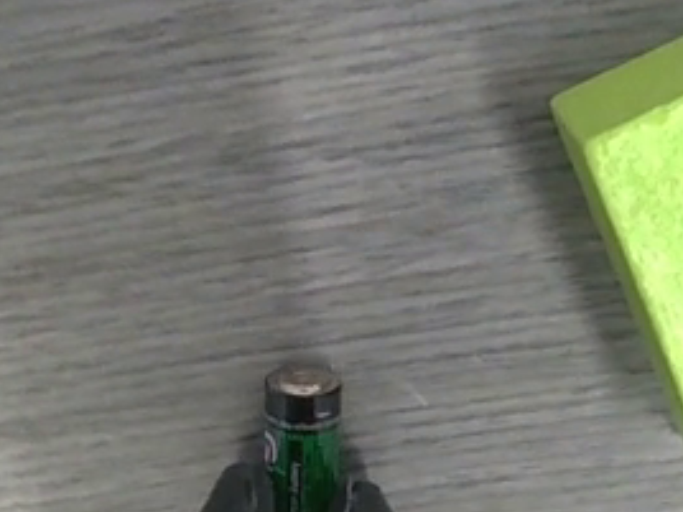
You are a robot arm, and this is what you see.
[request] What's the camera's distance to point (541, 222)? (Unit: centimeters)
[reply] 13.9 centimeters
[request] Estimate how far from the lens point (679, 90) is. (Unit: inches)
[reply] 4.4 inches
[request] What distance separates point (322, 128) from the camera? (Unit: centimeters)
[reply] 13.5 centimeters
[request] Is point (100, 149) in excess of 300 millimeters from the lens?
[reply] No
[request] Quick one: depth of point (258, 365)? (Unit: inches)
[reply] 5.7 inches
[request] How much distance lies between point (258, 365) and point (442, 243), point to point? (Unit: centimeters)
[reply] 2.9 centimeters
